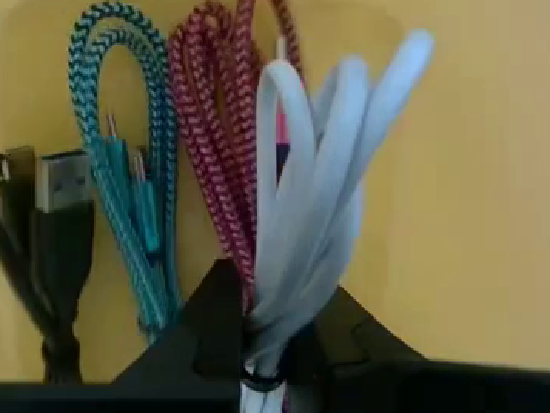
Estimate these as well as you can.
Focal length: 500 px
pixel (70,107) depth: 5in.
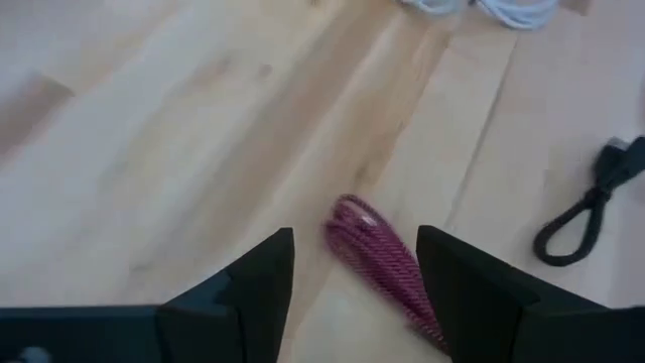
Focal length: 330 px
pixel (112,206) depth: 7in.
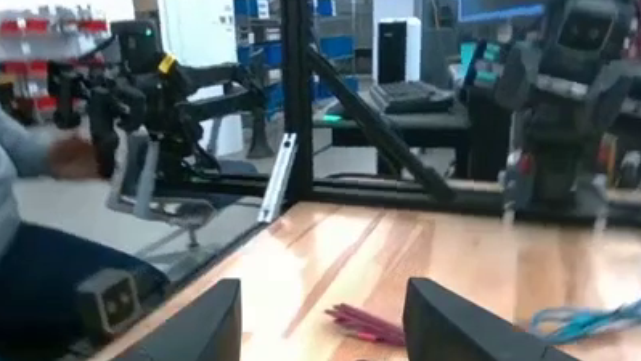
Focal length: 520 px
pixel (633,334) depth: 18in.
